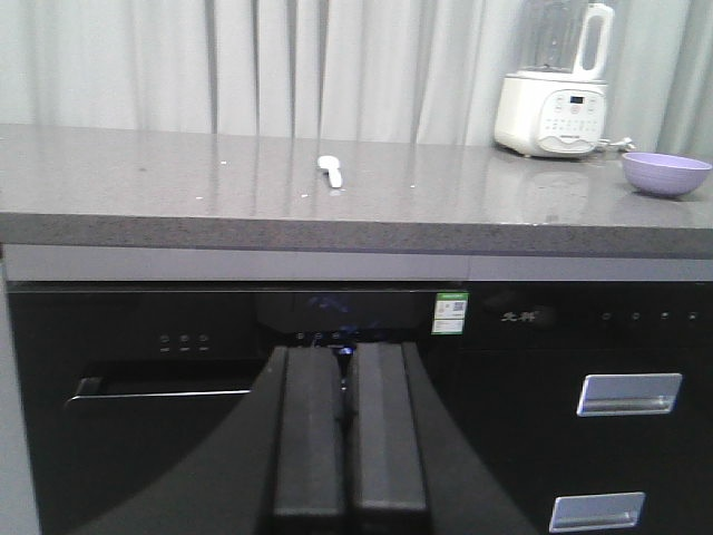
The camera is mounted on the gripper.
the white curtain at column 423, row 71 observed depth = 50.9 in
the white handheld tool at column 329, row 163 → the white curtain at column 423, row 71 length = 19.0 in
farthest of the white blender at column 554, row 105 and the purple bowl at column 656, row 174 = The white blender
